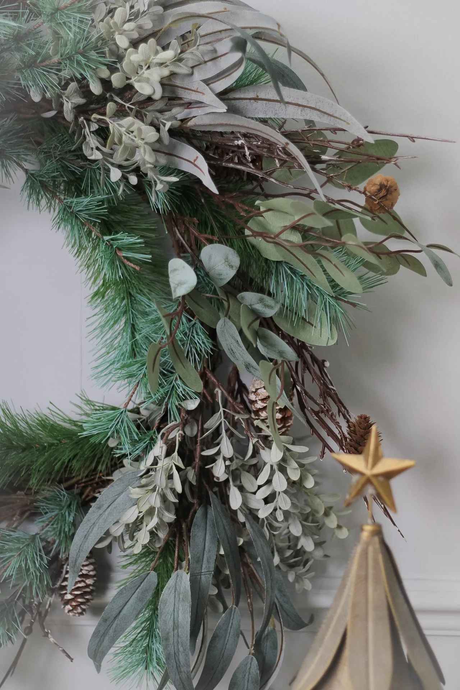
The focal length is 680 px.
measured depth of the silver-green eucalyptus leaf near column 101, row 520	55 cm
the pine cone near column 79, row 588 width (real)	3 cm
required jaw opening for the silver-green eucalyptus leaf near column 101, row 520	2 cm
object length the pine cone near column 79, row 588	6 cm
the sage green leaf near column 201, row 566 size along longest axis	12 cm
